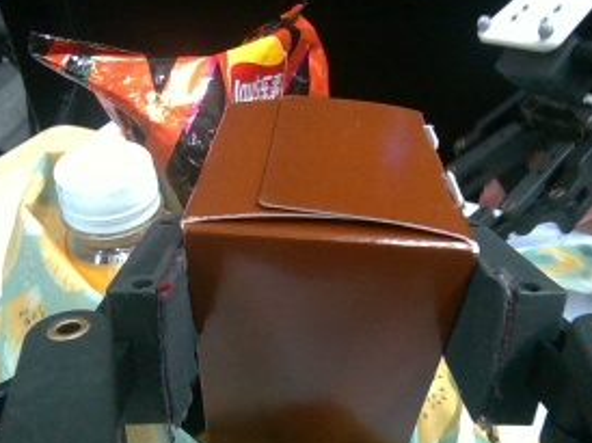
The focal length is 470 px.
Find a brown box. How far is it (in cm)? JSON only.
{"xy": [331, 247], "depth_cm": 8.1}
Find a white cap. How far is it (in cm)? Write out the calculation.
Position in the image: (106, 180)
Edges: (59, 194), (152, 167)
Size in the image = sqrt((152 - 59)^2 + (194 - 167)^2) = 97 px
Real size ≈ 2.8 cm
Distance from the camera = focal length * real size / size in the image = 470 * 2.8 / 97 = 13.6 cm
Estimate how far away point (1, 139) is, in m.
1.720
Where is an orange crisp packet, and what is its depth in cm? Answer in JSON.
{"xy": [167, 96], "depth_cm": 19.0}
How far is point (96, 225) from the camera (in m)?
0.140
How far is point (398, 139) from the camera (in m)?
0.117
